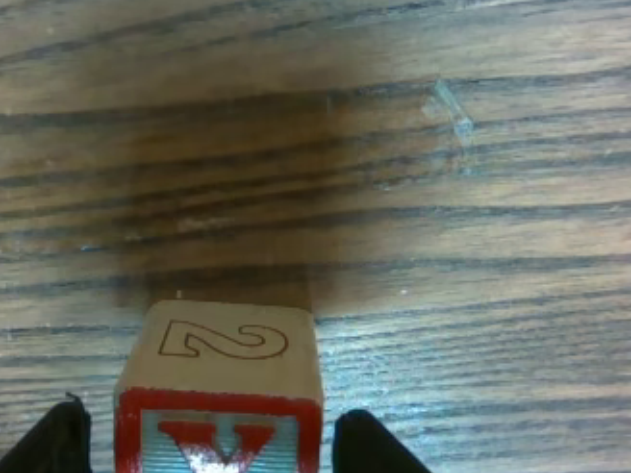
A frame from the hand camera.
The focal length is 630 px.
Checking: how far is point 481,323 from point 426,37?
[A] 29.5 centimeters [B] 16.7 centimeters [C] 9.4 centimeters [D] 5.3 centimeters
D
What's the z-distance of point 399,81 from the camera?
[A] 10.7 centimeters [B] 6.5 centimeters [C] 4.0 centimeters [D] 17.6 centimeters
A
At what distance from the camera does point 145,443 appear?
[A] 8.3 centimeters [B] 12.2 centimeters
A
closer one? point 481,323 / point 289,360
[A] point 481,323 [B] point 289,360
B
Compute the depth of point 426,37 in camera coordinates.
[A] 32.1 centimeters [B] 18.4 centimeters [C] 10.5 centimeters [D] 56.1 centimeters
C
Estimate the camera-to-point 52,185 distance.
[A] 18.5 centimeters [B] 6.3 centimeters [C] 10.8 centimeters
C
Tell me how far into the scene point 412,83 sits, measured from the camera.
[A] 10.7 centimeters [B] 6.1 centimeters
A
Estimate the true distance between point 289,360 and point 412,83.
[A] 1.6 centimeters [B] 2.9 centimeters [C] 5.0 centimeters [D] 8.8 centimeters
C
